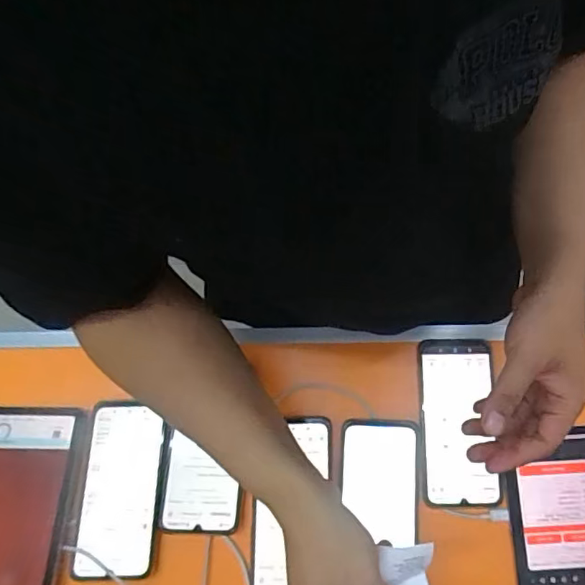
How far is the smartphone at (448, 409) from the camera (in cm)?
55.6
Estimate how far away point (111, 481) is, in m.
0.53
